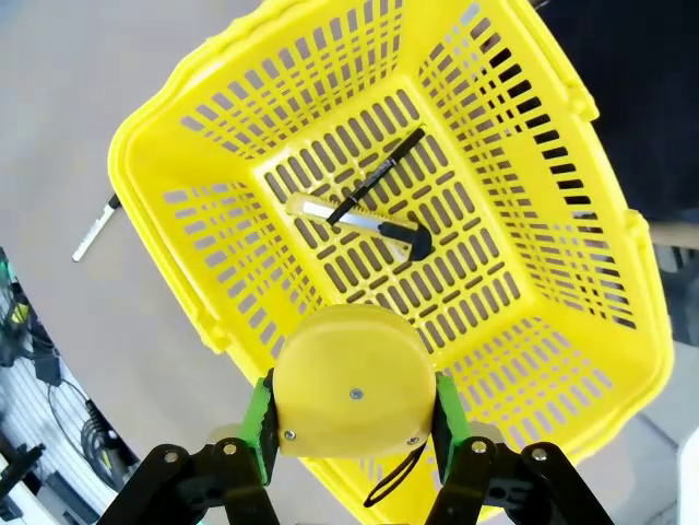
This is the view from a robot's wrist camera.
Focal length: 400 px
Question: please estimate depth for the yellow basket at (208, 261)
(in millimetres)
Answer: About 233 millimetres.

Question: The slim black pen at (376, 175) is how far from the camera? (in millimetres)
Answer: About 360 millimetres from the camera.

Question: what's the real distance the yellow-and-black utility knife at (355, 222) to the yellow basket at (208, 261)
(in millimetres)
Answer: My estimate is 171 millimetres.

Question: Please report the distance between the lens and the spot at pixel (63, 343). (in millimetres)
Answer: Close to 419 millimetres.

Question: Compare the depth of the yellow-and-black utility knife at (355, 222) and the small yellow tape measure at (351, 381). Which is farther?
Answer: That's the yellow-and-black utility knife.

